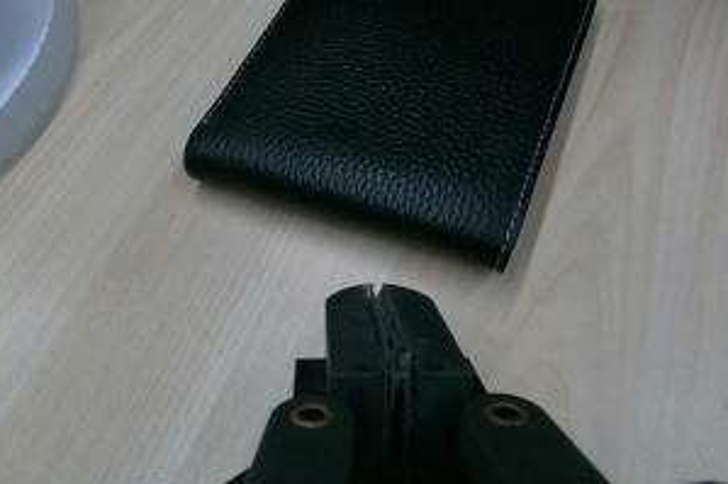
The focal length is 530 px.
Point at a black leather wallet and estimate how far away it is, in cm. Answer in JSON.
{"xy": [381, 115], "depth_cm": 16.5}
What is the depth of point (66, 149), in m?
0.183
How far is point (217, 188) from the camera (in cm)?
17.1
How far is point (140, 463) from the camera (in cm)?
13.8
